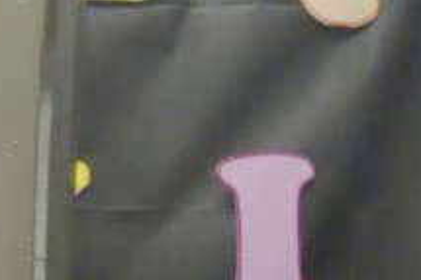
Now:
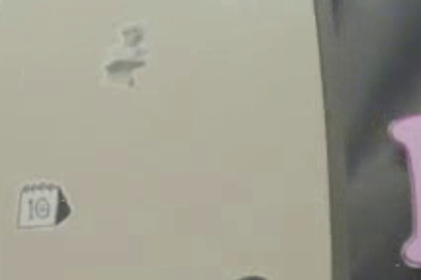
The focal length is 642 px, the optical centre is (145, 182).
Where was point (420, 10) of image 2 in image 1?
[272, 37]
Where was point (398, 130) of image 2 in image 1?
[229, 170]
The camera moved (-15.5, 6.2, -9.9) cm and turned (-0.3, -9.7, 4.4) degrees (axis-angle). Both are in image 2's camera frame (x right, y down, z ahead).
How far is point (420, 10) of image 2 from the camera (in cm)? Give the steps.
Match in image 1: (272, 37)
Lens distortion: too large to triangulate
Depth by eye ≈ 109.1 cm
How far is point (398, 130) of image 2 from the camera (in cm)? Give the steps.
Match in image 1: (229, 170)
Lens distortion: too large to triangulate
Depth by eye ≈ 109.3 cm
